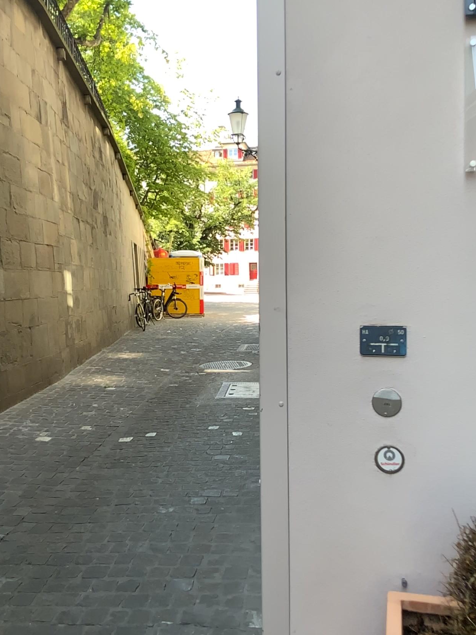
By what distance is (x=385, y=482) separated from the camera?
1506 mm

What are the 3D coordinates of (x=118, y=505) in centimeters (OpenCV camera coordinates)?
(-66, 103, 331)

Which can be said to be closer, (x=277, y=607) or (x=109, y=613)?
(x=277, y=607)

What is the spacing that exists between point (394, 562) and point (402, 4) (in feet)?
4.43

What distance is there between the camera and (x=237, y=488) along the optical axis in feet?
11.4

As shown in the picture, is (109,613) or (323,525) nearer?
(323,525)

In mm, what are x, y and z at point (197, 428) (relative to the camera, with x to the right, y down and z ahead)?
(-320, 886, 4819)

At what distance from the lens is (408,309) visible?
147 centimetres

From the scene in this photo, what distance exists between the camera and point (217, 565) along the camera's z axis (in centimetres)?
260

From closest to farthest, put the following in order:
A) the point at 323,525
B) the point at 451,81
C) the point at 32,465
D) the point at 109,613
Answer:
the point at 451,81, the point at 323,525, the point at 109,613, the point at 32,465

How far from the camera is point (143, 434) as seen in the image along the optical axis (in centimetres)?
469

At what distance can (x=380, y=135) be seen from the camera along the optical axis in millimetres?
1458

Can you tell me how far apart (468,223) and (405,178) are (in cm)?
18

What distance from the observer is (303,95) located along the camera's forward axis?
1.50 m

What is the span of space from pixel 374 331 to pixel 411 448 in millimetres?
299

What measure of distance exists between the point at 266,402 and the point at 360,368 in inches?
10.1

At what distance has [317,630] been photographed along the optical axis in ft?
5.15

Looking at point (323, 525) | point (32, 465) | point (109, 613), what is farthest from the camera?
point (32, 465)

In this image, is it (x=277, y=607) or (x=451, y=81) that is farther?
(x=277, y=607)

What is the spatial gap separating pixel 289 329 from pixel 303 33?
735mm

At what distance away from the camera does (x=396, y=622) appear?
1.28m

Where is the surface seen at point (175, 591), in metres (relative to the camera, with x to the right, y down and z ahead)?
(-0.25, 1.09, 2.42)

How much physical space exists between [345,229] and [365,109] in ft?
0.95
